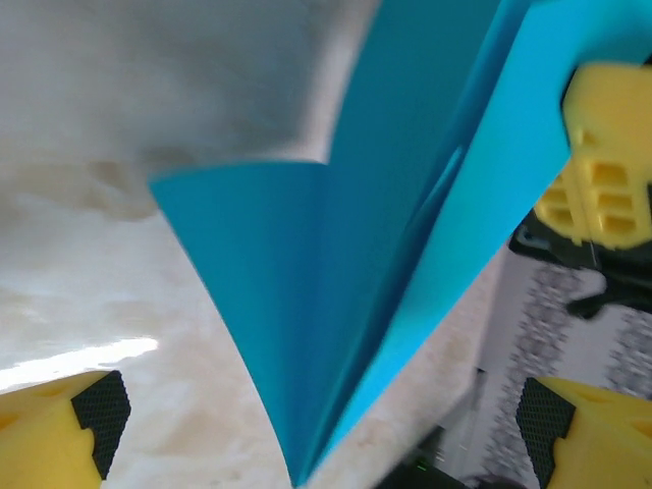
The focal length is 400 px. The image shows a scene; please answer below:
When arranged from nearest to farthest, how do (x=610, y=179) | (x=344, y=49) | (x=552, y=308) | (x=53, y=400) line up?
(x=53, y=400)
(x=610, y=179)
(x=344, y=49)
(x=552, y=308)

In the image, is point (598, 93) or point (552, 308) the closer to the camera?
point (598, 93)

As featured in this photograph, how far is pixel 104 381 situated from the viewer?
86 mm

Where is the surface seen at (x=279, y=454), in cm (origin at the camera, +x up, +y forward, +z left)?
(-12.9, 24.9, 2.5)

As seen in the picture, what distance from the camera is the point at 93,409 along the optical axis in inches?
3.25

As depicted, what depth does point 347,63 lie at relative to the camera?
0.212m

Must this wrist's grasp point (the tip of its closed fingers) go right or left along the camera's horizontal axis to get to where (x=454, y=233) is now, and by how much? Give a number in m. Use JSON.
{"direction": "right", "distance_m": 0.034}

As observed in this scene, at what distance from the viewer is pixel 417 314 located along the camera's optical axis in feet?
0.335

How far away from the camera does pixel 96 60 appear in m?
0.119

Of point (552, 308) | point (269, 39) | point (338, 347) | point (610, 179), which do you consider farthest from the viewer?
point (552, 308)

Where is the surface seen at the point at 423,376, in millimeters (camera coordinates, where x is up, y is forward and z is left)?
(-141, 440, -114)

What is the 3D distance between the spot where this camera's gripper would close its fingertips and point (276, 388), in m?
0.018

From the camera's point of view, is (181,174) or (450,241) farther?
(181,174)

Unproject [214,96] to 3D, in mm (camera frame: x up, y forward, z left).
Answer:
(59, 154, 41)

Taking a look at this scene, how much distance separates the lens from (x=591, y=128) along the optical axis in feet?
0.375

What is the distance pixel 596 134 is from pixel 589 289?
0.606m

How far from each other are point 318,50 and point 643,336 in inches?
25.31

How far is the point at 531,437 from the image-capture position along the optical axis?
3.54 inches

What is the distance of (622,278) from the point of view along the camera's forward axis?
0.156m

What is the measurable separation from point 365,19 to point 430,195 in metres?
0.160

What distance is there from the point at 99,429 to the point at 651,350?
720 mm

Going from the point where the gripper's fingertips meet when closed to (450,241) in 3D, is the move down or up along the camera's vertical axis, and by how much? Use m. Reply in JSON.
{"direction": "up", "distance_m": 0.036}

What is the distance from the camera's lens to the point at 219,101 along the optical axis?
0.513 ft

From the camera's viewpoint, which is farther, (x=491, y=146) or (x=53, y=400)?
(x=491, y=146)

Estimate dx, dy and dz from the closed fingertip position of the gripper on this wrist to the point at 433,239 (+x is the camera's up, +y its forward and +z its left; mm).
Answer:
(36, 7, -28)

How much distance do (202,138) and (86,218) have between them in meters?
0.052
